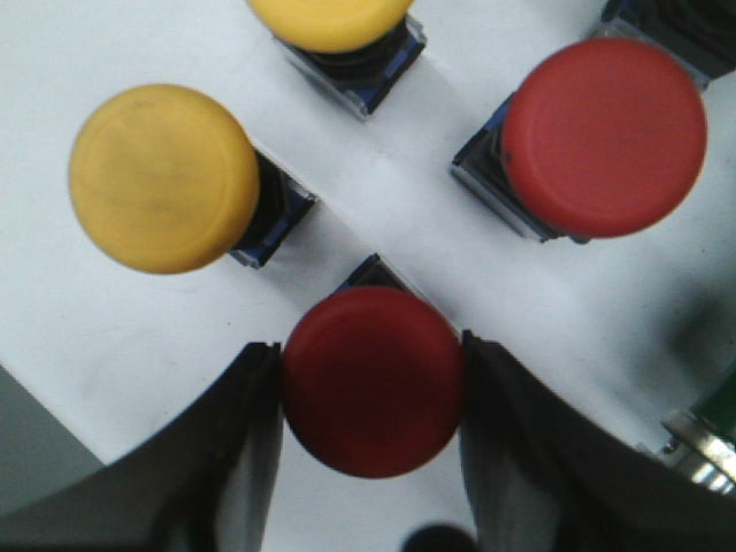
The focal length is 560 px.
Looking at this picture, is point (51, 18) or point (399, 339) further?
point (51, 18)

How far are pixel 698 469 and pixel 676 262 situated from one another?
0.08m

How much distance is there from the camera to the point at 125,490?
0.216 feet

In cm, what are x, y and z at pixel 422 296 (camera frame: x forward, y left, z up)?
(18.5, -1.8, -1.5)

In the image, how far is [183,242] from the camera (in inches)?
4.38

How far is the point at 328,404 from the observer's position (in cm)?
11.2

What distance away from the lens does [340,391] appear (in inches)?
4.40

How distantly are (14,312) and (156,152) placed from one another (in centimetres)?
11.8

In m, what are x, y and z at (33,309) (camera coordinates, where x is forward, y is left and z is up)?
(0.190, 0.112, -0.020)

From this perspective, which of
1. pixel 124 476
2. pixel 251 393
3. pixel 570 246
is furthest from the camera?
pixel 570 246

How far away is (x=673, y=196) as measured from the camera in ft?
0.35

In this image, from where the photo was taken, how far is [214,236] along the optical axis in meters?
0.11

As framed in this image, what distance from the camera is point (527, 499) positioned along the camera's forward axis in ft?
0.27

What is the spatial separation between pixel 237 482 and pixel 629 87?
9.6 centimetres

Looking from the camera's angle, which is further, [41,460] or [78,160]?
[41,460]

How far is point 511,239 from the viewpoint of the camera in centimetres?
18.3

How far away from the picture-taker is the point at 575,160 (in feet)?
0.35

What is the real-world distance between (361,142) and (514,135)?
81 millimetres

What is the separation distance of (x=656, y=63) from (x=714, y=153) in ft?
0.30

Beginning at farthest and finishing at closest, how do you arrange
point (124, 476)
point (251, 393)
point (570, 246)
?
point (570, 246), point (251, 393), point (124, 476)

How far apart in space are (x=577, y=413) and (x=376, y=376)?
0.04m

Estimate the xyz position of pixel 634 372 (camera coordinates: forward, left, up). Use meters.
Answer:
(0.182, -0.085, -0.039)

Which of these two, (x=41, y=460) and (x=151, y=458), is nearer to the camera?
(x=151, y=458)
